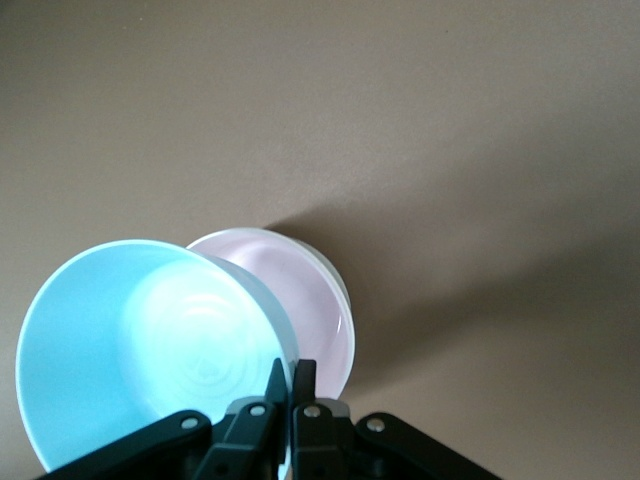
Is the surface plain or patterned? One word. Plain
Tell me the distance between the camera and point column 588, row 17. In m, please. Just the number. 0.191
How far back from the lens is the pink bowl at column 301, row 301 in m? Just the number. 0.249
What is the distance between the blue bowl at column 151, row 350 and the pink bowl at column 301, row 301, measured point to point in m? Just the number. 0.094
Along the viewing direction, how far away is point column 270, row 152 in m? Just the number. 0.248
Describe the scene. A black gripper reaches in from the bottom edge, in front of a light blue round container. A pale pinkish-white round container sits partly behind the blue one. Both rest on a plain beige-grey surface, with shadows stretching to the right.
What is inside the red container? There's no red container; the ones in view are light blue and pale pinkish-white, and they look empty.
